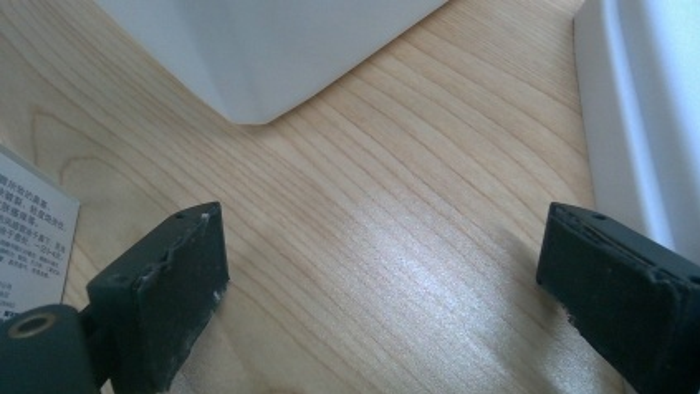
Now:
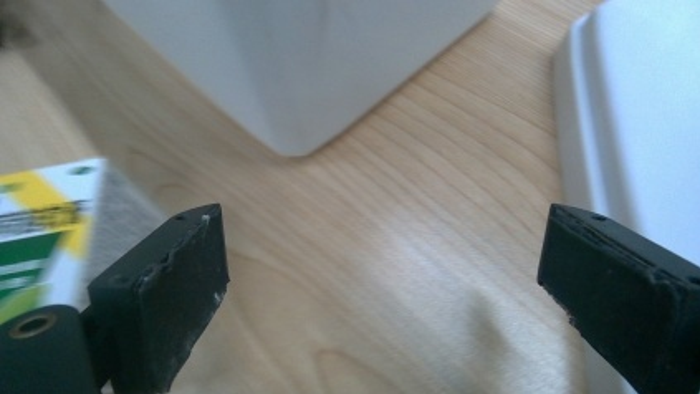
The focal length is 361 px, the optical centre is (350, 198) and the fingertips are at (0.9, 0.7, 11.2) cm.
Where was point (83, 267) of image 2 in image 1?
out of view
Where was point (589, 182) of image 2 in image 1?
[636, 172]
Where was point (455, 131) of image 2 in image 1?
[457, 102]
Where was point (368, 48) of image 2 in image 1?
out of view
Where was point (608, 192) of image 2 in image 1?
[660, 184]
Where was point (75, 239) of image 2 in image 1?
out of view
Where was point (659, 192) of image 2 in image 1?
out of view
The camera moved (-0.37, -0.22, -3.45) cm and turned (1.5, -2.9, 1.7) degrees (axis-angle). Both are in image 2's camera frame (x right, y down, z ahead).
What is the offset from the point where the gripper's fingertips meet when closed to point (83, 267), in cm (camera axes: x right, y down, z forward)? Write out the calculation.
Match in image 1: out of view, so can't triangulate
Estimated depth ≈ 9.3 cm
Right of the camera = (x - centre x) · depth / focal length = (83 - 350) · 9.3 / 361 = -6.9 cm
Down from the camera = (y - centre y) · depth / focal length = (267 - 198) · 9.3 / 361 = 1.8 cm
From the fingertips = (right, down, depth) - fingertips = (-6.9, 1.8, 9.3) - (0.9, 0.7, 11.2) = (-7.8, 1.1, -1.9) cm
Between the fingers? no
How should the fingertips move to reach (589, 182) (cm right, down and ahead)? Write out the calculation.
Match in image 1: (636, 172)
Lens distortion: small
With the camera's turn undone = (636, 172) rotated by (-1.5, 2.9, -1.7) degrees = (666, 171)
Disparity in x = 666 - 589 = 77 px
Pixels from centre = 666 - 350 = 316 px
Depth = (focal length · move right - pixels from centre · move ahead) / disparity = (361 · (-0.37) - 316 · (-3.45)) / 77 = (-133.57 - (-1090.2)) / 77 = 956.63 / 77 = 12.4 cm
Right of the camera = (x - centre x) · depth / focal length = (589 - 350) · 12.4 / 361 = 8.2 cm
Down from the camera = (y - centre y) · depth / focal length = (182 - 198) · 12.4 / 361 = -0.5 cm
From the fingertips = (right, down, depth) - fingertips = (8.2, -0.5, 12.4) - (0.9, 0.7, 11.2) = (7.3, -1.2, 1.2) cm
Between the fingers? no
